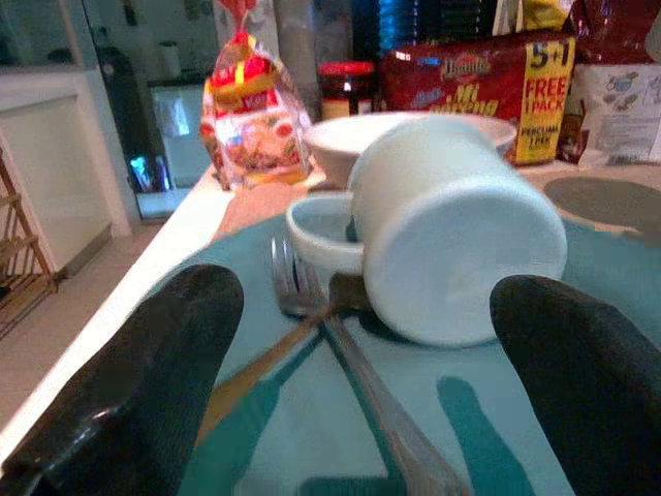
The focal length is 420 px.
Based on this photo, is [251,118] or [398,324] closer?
[398,324]

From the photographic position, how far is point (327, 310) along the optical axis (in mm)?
185

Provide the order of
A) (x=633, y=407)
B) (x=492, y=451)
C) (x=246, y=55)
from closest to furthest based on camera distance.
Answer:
(x=633, y=407), (x=492, y=451), (x=246, y=55)

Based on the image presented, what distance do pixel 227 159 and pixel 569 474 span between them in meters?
0.373

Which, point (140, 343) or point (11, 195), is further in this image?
point (11, 195)

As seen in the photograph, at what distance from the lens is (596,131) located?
0.410 metres

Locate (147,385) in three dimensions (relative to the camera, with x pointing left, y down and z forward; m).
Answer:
(0.027, 0.020, 0.061)

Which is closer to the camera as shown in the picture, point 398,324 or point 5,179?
point 398,324

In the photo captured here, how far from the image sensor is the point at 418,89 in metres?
0.399

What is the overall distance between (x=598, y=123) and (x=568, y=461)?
42.2 centimetres

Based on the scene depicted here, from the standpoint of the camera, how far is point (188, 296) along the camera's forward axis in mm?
80

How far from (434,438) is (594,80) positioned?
40.0 centimetres

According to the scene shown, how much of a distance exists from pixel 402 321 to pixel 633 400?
0.349ft

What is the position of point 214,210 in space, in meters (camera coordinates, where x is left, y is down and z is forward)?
(0.107, -0.033, 0.371)

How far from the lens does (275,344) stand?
16.5 cm

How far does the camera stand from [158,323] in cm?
7.1

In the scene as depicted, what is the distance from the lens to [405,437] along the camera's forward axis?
127mm

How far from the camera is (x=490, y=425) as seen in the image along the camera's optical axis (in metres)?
0.142

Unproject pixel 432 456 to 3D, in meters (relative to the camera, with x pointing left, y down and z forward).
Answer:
(-0.028, 0.061, 0.122)

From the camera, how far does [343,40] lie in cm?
48.4

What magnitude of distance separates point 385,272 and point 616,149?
14.85 inches

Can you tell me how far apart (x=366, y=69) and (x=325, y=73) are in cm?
4.3

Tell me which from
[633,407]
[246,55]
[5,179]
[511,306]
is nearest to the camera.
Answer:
[633,407]
